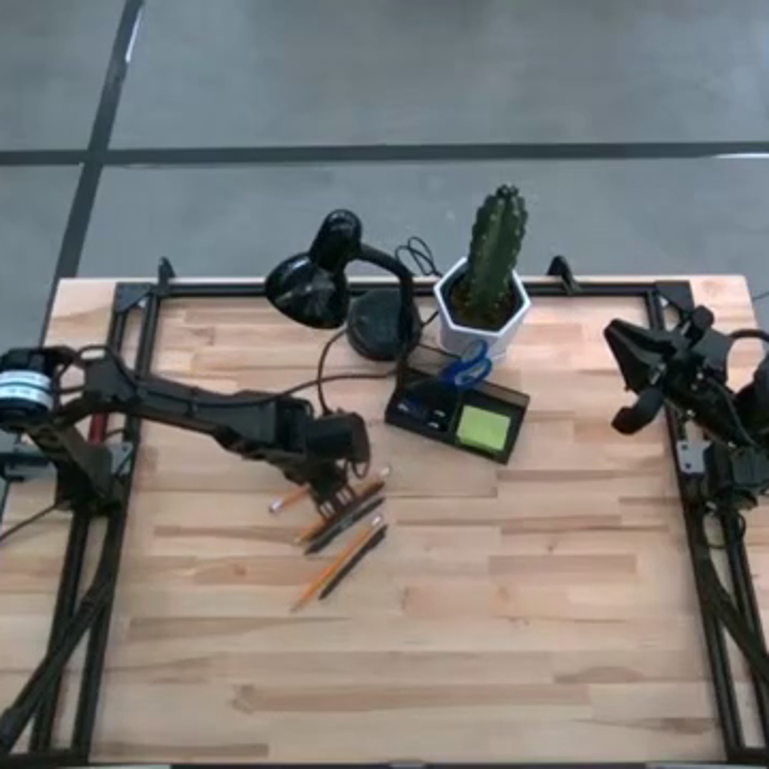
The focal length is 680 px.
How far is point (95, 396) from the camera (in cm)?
67.7
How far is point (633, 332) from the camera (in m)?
0.796
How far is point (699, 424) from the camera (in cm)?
77.9
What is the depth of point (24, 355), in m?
0.706
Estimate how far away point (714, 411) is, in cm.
76.1
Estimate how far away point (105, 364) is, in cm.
69.7
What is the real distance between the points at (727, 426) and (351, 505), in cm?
46.6
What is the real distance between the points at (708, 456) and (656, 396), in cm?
25.5
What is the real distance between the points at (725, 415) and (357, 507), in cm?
46.0
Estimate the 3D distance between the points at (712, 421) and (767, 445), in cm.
7.6
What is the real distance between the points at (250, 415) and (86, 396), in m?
0.178
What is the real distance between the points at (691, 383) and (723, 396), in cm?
6.5
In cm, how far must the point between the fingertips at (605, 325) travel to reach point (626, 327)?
2.4
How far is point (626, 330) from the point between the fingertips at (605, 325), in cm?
2.5
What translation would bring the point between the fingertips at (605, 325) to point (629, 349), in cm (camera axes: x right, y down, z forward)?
2.0, 2.9, -2.3
